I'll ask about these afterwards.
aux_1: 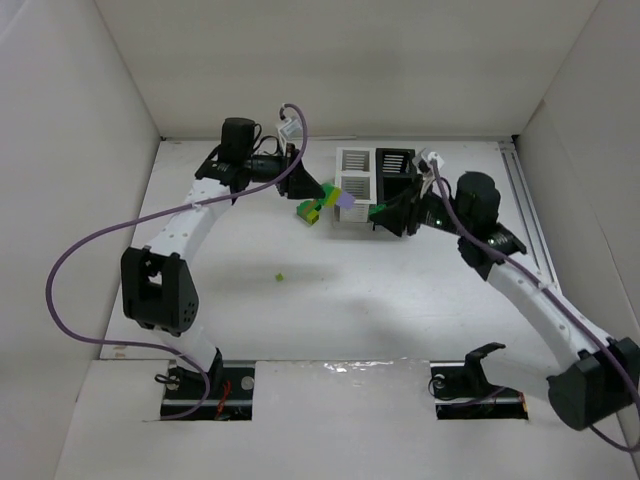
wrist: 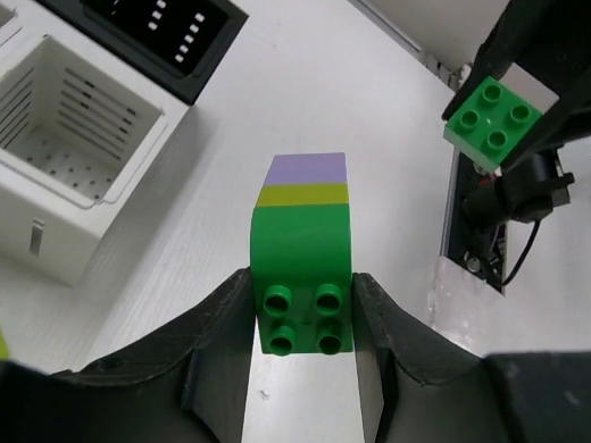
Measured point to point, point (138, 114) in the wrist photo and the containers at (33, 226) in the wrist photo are 94 mm apart.
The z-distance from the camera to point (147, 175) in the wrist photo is 406 mm.
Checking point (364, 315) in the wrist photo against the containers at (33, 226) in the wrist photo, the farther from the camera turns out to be the containers at (33, 226) in the wrist photo.
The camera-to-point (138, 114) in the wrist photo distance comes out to 296 mm.
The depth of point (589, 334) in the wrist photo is 700 mm.
